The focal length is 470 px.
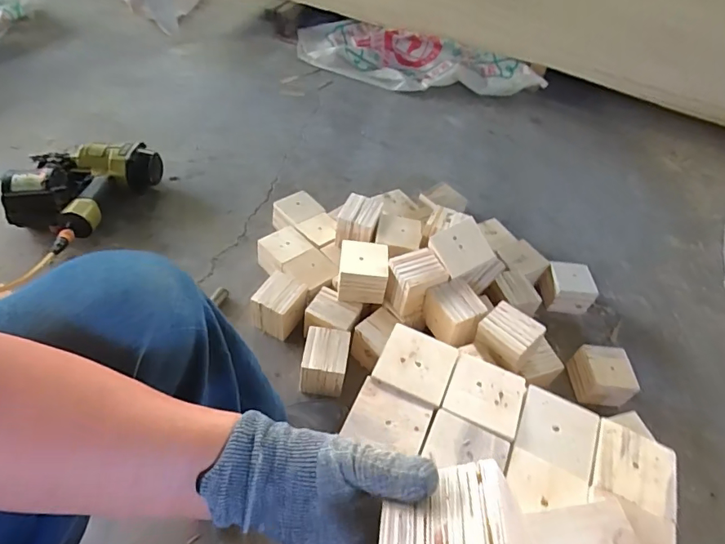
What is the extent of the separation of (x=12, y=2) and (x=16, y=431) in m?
2.129

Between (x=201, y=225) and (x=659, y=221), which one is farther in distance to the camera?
(x=659, y=221)

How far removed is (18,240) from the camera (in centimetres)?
102.5

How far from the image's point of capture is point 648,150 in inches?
71.55

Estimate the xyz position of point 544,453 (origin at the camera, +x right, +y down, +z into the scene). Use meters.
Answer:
(0.214, 0.213, 0.555)

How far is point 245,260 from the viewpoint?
1.107m

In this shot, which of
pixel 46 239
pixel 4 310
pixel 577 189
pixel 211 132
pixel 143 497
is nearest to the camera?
pixel 143 497

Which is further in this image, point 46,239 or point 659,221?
point 659,221

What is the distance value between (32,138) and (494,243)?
51.16 inches

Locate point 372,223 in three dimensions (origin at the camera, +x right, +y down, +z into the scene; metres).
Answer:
(0.022, -0.103, 1.001)

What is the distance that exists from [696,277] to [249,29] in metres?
1.871

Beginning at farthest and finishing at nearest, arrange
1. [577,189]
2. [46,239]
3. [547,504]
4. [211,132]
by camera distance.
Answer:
1. [577,189]
2. [211,132]
3. [46,239]
4. [547,504]

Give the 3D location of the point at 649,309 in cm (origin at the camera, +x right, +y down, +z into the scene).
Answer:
(71.9, 9.3, 118.7)

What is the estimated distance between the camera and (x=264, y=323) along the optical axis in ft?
3.057

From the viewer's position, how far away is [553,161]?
1.742 metres

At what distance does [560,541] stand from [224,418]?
366 millimetres

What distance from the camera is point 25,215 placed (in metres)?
0.992

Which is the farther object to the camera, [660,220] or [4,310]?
[660,220]

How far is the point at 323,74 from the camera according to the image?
186.5 centimetres

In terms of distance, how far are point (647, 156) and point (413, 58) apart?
107.8cm

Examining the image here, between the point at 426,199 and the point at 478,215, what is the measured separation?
0.533 feet

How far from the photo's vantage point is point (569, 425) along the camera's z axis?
0.580m

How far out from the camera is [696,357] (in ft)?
3.611
